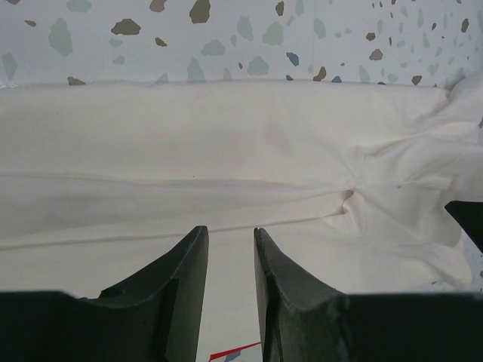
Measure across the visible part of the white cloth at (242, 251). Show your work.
Actual size ≈ 25.2 cm
Edge pixels: (238, 83), (245, 344)
Apparent size = √((245 − 238)² + (344 − 83)²) = 261 px
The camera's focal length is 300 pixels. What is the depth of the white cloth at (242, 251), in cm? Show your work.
Depth = focal length × actual size / apparent size = 300 × 25.2 / 261 = 29.0 cm
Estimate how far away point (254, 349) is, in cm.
30.2
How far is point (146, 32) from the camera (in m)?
0.208
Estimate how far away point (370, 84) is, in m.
0.317
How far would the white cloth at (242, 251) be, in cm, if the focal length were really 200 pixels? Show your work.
Depth = focal length × actual size / apparent size = 200 × 25.2 / 261 = 19.3 cm
